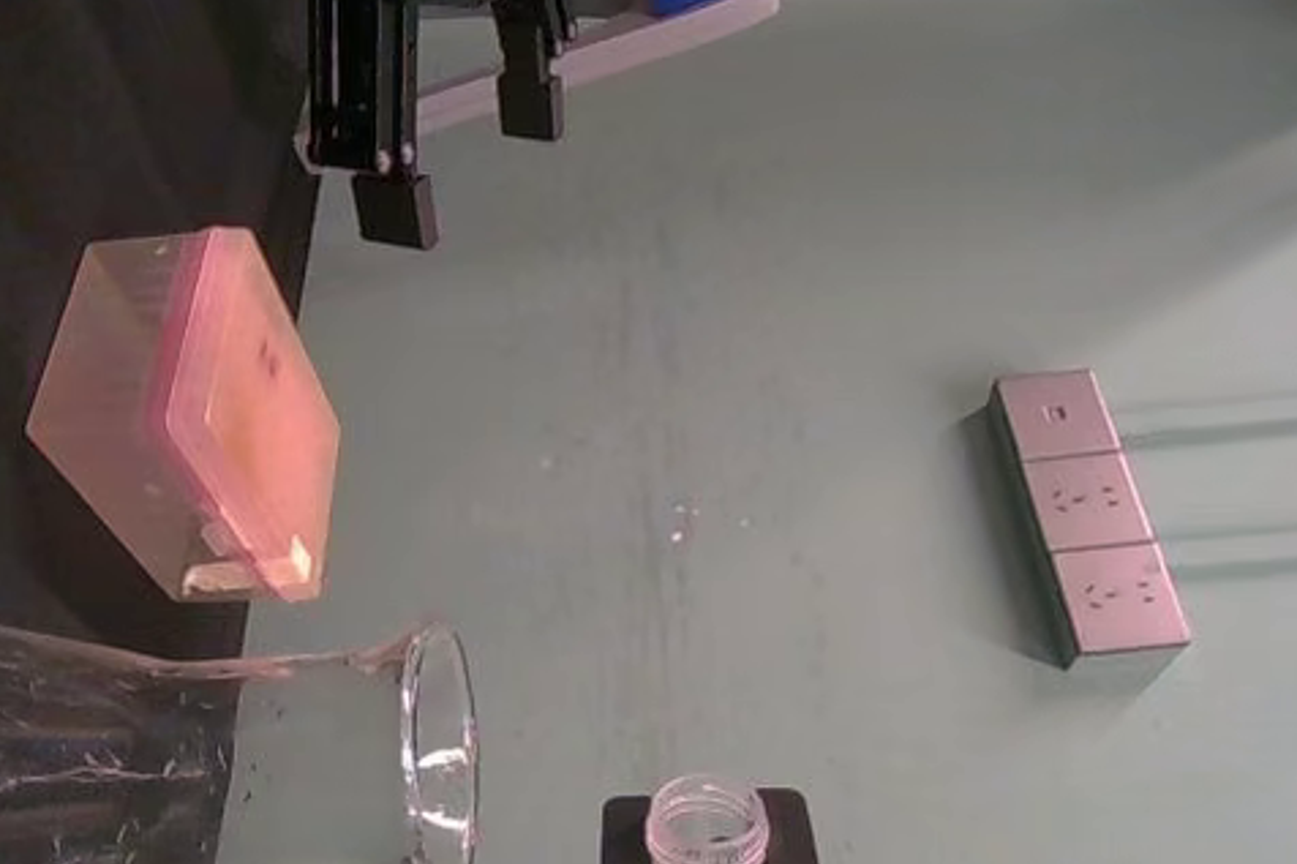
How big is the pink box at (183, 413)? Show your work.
Physical size: about 12.9 cm
Edge pixels: (183, 235), (183, 598)
Size in the image = 598 - 235 = 363 px
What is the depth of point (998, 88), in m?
1.16
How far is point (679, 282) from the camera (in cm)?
102.0
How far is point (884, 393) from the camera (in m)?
0.94
